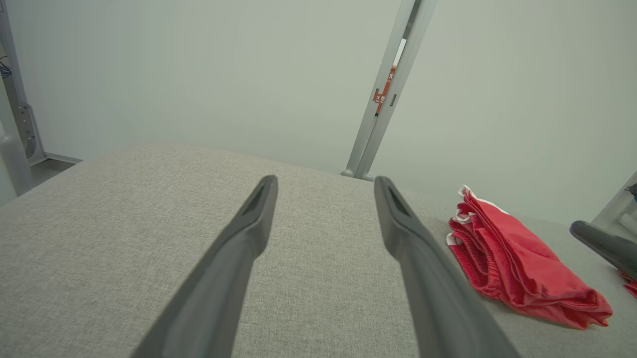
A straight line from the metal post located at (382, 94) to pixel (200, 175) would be 52.8 cm long.
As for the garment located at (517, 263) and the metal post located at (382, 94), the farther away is the metal post.
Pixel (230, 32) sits 60.3 cm from the camera.
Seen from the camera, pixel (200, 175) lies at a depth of 35.3 cm.
